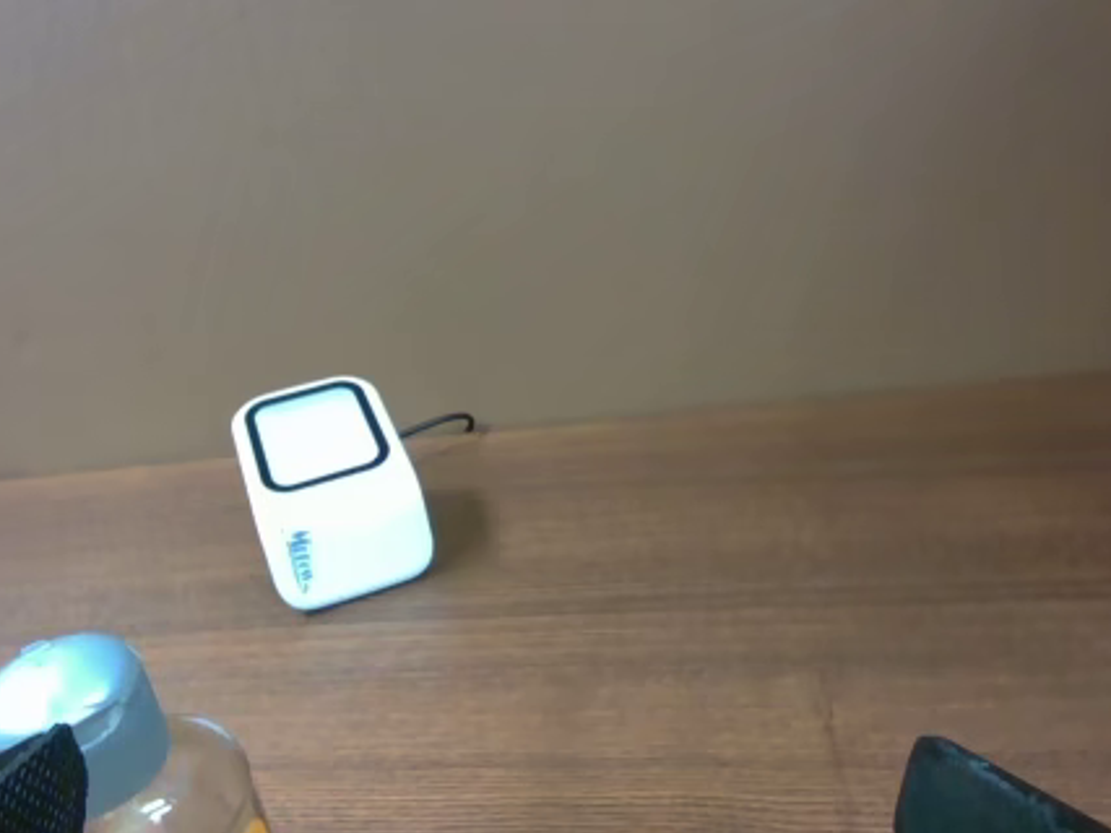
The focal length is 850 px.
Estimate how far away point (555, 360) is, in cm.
60.6
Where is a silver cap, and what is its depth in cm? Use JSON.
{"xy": [74, 680], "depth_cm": 16.0}
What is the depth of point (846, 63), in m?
0.497
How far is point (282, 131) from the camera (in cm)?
55.2
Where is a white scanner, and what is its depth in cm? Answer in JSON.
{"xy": [334, 493], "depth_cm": 45.1}
